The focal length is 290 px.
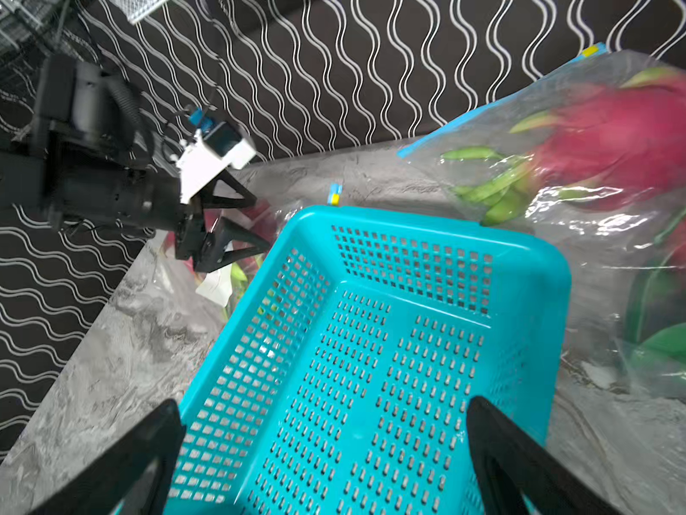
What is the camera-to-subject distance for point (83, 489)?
59 mm

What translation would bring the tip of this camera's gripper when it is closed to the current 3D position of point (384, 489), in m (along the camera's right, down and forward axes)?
(0.042, 0.148, 0.173)

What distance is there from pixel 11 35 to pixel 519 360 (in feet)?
2.99

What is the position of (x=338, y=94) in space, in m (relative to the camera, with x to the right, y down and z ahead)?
(-0.009, -0.267, 0.503)

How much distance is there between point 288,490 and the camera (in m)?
0.30

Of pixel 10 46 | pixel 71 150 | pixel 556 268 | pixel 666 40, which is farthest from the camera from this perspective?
pixel 10 46

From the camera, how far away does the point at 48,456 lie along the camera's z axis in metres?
0.44

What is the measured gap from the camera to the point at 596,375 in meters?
0.26

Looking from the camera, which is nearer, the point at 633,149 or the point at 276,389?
the point at 633,149

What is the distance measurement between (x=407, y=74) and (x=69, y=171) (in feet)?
1.45

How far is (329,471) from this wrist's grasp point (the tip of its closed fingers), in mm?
247

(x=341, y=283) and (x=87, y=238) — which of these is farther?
(x=87, y=238)

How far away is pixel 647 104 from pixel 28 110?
3.092ft

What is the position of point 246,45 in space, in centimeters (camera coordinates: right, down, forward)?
(-16.7, -33.9, 47.9)

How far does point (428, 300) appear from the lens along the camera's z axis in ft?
1.10

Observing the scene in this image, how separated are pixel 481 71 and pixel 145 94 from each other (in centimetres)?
68.6

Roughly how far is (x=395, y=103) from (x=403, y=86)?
0.03 metres

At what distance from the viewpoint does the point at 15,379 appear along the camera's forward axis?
0.53 m

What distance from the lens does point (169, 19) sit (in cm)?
47.8

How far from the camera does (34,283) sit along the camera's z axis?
55.3 centimetres

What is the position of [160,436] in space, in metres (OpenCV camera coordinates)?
(-0.053, 0.048, 0.081)

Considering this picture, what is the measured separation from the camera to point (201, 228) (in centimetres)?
30.4

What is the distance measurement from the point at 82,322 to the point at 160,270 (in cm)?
24.0

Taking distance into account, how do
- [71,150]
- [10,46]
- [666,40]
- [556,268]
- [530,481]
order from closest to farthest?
[530,481]
[556,268]
[71,150]
[666,40]
[10,46]

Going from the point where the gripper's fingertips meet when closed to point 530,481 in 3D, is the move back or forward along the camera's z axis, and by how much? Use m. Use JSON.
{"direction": "back", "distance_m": 0.025}

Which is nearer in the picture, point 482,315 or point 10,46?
point 482,315

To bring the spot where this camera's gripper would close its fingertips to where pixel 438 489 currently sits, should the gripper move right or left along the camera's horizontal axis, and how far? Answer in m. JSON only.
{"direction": "right", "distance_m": 0.086}
